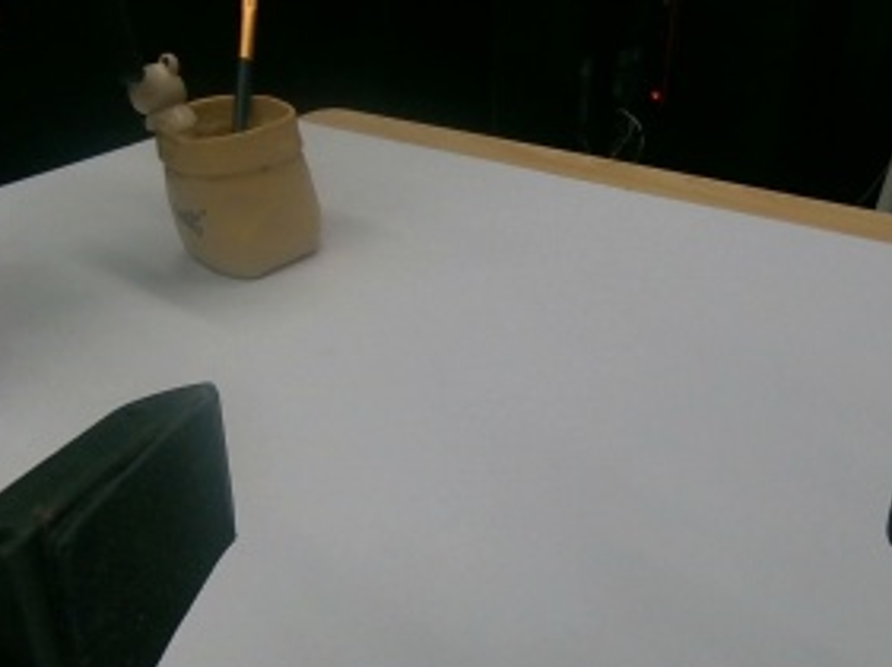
How wide does the hand have to open to take the cup seen at (239, 176)?
[A] 0.018 metres
[B] 0.070 metres
[C] 0.029 metres
[D] 0.045 metres
Answer: [B] 0.070 metres
I'd like the distance from the camera to the cup seen at (239, 176).
[A] 0.198 metres
[B] 0.336 metres
[C] 0.117 metres
Answer: [B] 0.336 metres
